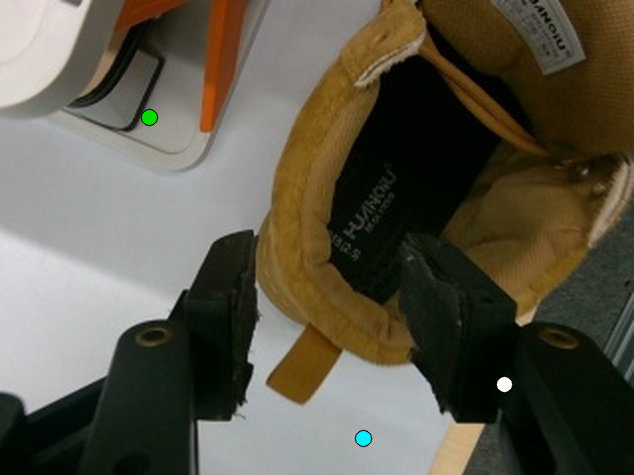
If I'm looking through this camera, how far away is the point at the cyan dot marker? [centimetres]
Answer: Approx. 28.9 centimetres.
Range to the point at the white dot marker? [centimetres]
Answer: Approx. 7.3 centimetres.
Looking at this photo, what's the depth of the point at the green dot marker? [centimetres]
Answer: Approx. 25.1 centimetres.
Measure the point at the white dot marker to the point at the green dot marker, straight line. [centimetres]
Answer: Approx. 24.1 centimetres.
